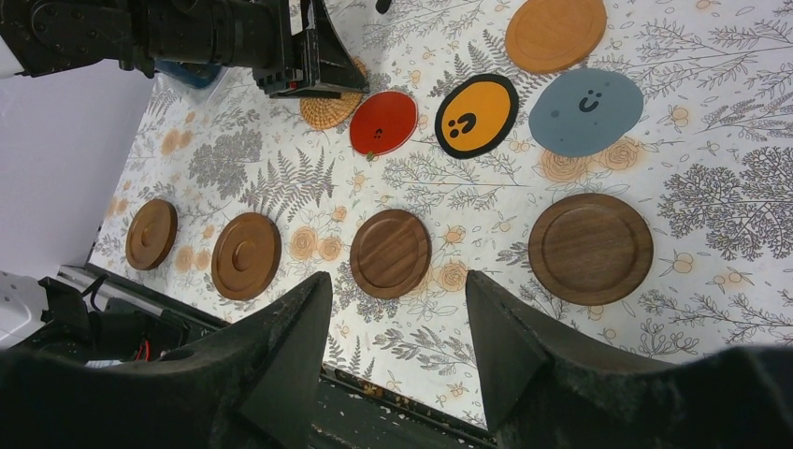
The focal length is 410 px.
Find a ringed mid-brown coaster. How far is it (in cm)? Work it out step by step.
Location: (590, 240)
Endpoints: (591, 194), (591, 305)
Size in the image = 305 - 194 = 111 px
Real size: about 8.9 cm
Depth = focal length * real size / size in the image = 410 * 8.9 / 111 = 32.9 cm
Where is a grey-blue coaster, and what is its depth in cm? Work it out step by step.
Location: (587, 109)
Endpoints: (547, 149), (621, 75)
Size in the image = sqrt((621 - 547)^2 + (149 - 75)^2) = 105 px
Real size: about 8.6 cm
Depth = focal length * real size / size in the image = 410 * 8.6 / 105 = 33.6 cm
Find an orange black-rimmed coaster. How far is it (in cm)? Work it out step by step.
Location: (477, 111)
Endpoints: (438, 142), (515, 90)
Size in the image = sqrt((515 - 438)^2 + (142 - 90)^2) = 93 px
Real size: about 8.7 cm
Depth = focal length * real size / size in the image = 410 * 8.7 / 93 = 38.4 cm
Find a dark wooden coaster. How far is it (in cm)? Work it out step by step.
Location: (246, 254)
Endpoints: (232, 298), (260, 214)
Size in the image = sqrt((260 - 232)^2 + (298 - 214)^2) = 89 px
Real size: about 10.7 cm
Depth = focal length * real size / size in the image = 410 * 10.7 / 89 = 49.3 cm
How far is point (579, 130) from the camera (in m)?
0.347
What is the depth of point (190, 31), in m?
0.325
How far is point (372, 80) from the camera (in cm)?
47.8
